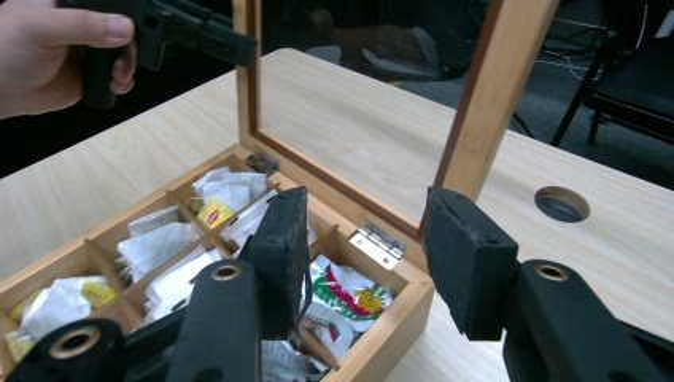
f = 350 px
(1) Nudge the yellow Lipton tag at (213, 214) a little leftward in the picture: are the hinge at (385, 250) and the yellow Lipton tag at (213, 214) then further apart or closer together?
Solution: Further apart.
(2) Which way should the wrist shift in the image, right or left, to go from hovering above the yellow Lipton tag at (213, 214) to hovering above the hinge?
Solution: Right.
